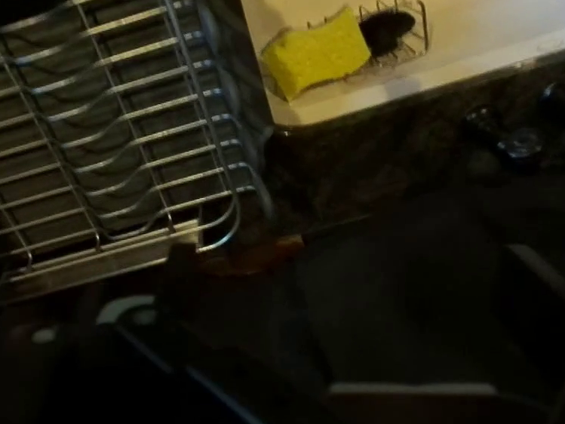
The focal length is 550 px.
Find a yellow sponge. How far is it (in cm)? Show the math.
Position in the image: (311, 56)
Edges: (270, 72), (361, 34)
Size in the image = sqrt((361 - 270)^2 + (72 - 34)^2) = 99 px
Real size ≈ 11.8 cm
Distance = focal length * real size / size in the image = 550 * 11.8 / 99 = 65.6 cm
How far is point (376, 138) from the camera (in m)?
0.678
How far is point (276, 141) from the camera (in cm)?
67.0
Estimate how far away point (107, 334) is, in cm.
11.6
